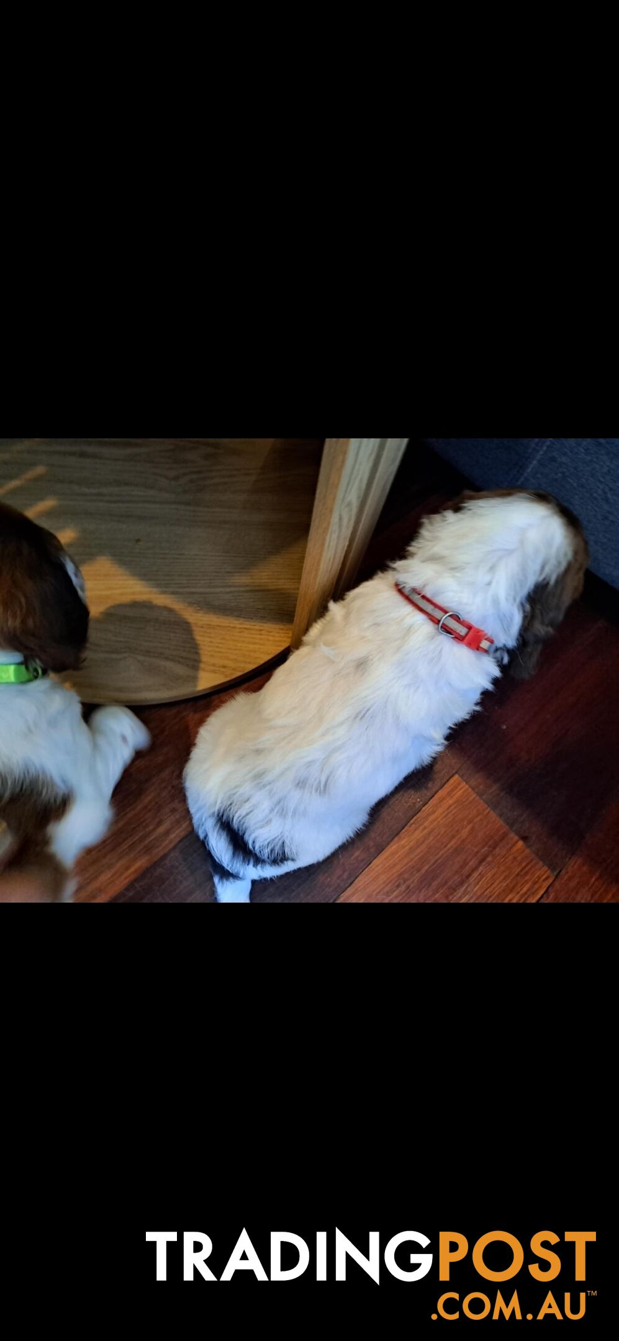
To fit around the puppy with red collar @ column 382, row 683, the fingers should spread 11 cm.
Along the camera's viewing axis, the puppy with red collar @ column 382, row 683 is 47 cm out.
